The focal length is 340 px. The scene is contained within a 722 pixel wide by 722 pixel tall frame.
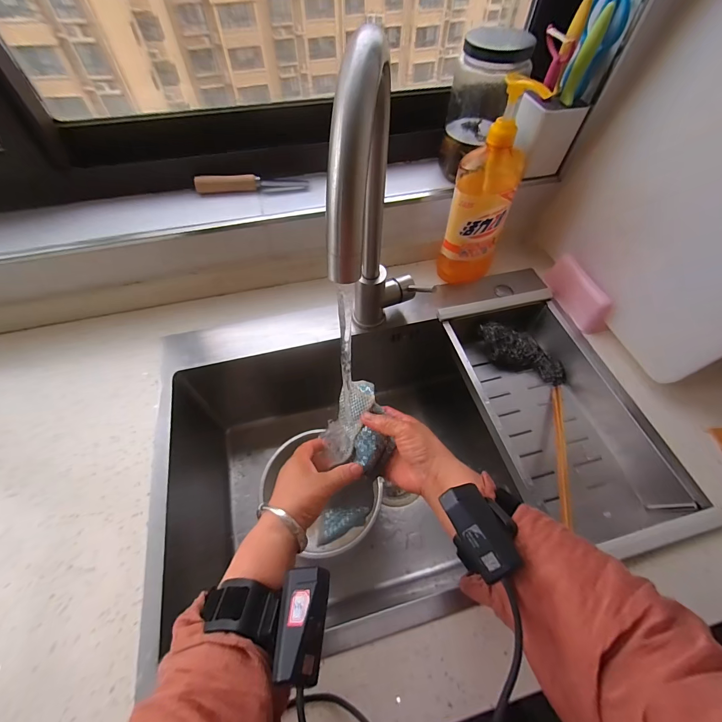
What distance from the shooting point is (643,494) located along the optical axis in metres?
0.460

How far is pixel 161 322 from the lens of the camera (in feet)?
1.794

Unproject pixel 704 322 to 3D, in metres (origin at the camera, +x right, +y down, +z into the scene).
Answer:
(0.432, -0.049, 0.427)

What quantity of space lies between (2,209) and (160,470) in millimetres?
499

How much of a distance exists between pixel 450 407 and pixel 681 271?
38.5cm

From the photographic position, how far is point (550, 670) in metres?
0.244

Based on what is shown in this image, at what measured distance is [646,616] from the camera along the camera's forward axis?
0.221 meters

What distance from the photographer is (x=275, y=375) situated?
79.7cm

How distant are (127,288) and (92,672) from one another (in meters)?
0.475

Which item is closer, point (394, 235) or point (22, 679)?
point (22, 679)

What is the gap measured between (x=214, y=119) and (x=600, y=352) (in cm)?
70.3

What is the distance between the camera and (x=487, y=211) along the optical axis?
0.492 m

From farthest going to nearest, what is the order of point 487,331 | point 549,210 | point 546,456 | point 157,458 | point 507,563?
point 549,210 → point 487,331 → point 546,456 → point 157,458 → point 507,563

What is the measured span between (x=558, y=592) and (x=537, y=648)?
4.9 centimetres

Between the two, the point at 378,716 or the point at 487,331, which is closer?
the point at 378,716

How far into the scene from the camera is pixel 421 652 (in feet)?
1.082

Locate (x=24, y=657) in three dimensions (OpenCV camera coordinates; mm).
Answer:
(-320, 282, 322)

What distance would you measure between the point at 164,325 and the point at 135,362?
0.236 feet

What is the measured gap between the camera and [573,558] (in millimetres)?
256

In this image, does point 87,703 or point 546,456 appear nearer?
point 87,703

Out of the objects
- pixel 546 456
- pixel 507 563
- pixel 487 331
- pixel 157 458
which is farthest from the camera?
pixel 487 331

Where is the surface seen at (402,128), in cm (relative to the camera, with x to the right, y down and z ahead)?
(9.5, -52.6, 76.9)

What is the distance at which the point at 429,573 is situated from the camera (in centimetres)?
53.6
